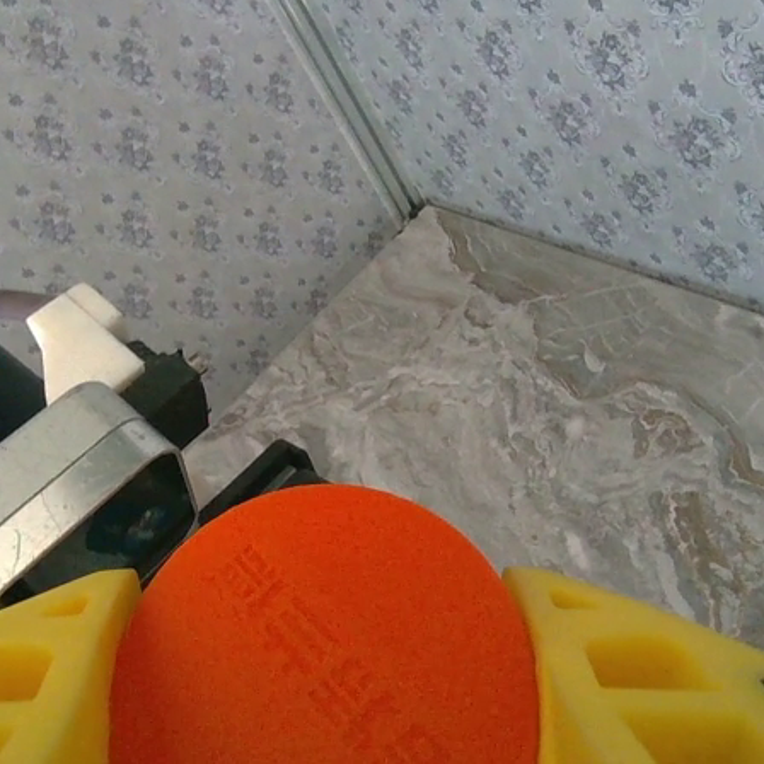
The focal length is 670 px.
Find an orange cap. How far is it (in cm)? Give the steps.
Position in the image: (328, 626)
Endpoints: (130, 625), (524, 625)
Size in pixels = 524 − 130 = 394 px
Actual size ≈ 4.6 cm
Depth = focal length × actual size / size in pixels = 670 × 4.6 / 394 = 7.8 cm
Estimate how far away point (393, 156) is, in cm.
86.4
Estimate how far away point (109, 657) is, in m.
0.075
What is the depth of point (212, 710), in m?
0.073
